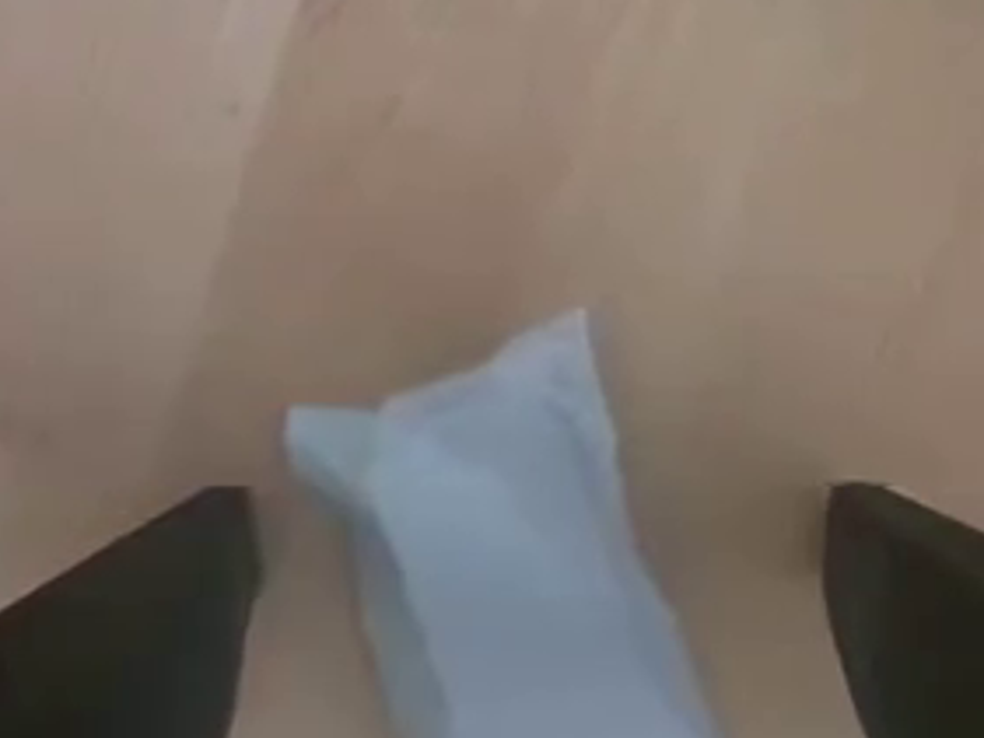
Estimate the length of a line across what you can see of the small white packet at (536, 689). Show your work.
Physical size ≈ 3.0 cm
Edge pixels: (397, 737), (682, 639)
Size in pixels = sqrt((682 - 397)^2 + (737 - 639)^2) = 301 px
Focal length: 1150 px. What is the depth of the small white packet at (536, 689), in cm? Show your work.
Distance = focal length * physical size / size in pixels = 1150 * 3.0 / 301 = 11.5 cm
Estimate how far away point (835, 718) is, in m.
0.113
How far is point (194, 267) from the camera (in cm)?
10.8
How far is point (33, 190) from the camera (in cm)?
10.8
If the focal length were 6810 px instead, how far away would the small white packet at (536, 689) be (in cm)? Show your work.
Distance = focal length * physical size / size in pixels = 6810 * 3.0 / 301 = 67.9 cm
